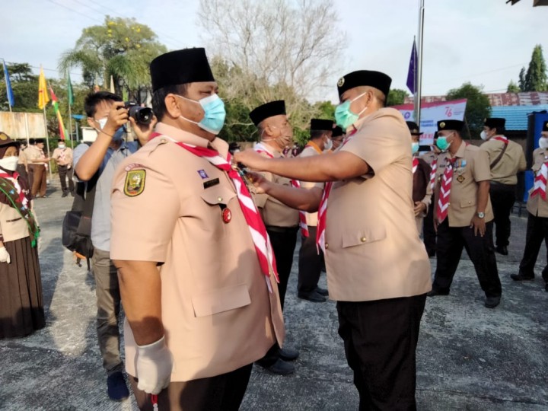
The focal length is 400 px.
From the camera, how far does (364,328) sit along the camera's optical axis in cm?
214

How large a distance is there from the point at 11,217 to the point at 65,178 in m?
12.3

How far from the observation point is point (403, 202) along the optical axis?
212 centimetres

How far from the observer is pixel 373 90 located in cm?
230

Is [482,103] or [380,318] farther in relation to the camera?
[482,103]

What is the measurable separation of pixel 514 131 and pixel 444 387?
17.3 metres

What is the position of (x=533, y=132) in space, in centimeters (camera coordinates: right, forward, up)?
(673, 1045, 190)

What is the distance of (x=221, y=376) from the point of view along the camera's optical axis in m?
1.63

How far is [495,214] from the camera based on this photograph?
6.97m

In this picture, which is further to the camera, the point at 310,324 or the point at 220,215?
the point at 310,324

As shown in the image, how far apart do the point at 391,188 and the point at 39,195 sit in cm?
1432

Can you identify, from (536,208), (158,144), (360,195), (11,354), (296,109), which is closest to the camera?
(158,144)

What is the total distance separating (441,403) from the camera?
2850mm

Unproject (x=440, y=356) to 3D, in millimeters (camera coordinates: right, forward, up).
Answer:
(1440, 3494, -1308)

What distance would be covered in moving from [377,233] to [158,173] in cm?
115

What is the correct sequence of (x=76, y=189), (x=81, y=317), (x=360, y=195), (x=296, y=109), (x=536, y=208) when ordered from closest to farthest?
(x=360, y=195)
(x=76, y=189)
(x=81, y=317)
(x=536, y=208)
(x=296, y=109)

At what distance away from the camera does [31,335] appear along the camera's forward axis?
13.2 ft

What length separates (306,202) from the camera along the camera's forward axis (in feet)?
8.56

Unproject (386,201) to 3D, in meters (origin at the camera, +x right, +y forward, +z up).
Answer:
(0.58, 2.07, 0.02)

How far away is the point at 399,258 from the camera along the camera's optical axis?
6.88 ft

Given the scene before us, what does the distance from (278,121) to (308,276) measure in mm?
1910

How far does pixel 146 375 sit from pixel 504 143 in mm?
7404
